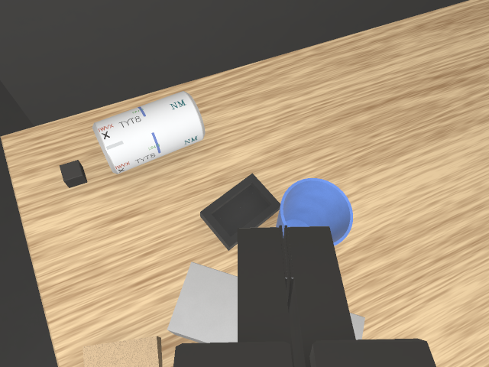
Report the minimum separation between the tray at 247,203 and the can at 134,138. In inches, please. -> 2.9 in
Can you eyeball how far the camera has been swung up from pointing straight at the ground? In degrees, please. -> 24 deg
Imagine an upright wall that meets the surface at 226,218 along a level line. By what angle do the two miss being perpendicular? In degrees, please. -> 0 deg
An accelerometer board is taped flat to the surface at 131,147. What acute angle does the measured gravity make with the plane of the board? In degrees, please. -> 43 deg
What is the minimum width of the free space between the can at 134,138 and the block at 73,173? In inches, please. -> 1.2 in
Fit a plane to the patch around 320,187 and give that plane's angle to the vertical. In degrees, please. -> 7 deg
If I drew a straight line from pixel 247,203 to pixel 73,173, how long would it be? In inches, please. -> 8.3 in
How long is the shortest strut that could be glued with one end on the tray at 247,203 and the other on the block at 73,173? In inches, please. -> 5.7 in
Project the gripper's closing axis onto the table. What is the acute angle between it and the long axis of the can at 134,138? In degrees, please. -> 27 deg
